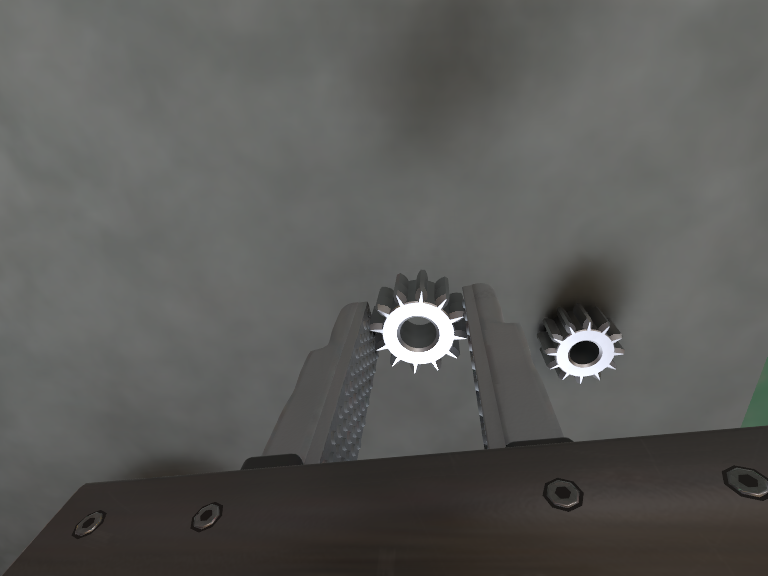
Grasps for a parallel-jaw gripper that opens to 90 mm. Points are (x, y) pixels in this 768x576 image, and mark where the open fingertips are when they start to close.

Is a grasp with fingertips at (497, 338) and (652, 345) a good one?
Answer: Yes

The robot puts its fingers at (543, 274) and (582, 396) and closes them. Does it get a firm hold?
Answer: Yes

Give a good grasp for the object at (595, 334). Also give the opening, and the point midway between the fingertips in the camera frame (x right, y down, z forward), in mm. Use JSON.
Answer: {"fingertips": [[520, 361], [635, 309]], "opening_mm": 56, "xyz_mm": [90, 23, 196]}

